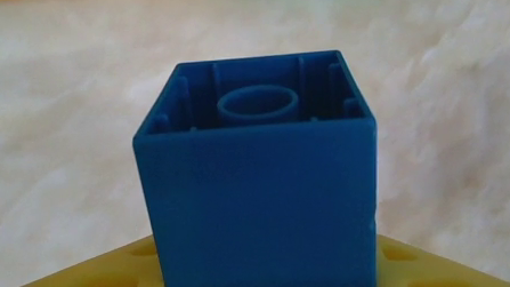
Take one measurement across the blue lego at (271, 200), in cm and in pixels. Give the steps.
True span ≈ 3.4 cm
Edges: (148, 211), (375, 192)
Apparent span = √((375 - 148)² + (211 - 192)²) = 228 px
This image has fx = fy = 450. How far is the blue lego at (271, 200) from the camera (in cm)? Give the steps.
Depth = focal length × true span / apparent span = 450 × 3.4 / 228 = 6.7 cm
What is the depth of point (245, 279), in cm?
7.2
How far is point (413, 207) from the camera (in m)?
0.304
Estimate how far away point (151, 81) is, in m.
0.207
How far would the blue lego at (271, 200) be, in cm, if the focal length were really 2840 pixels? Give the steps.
Depth = focal length × true span / apparent span = 2840 × 3.4 / 228 = 42.4 cm
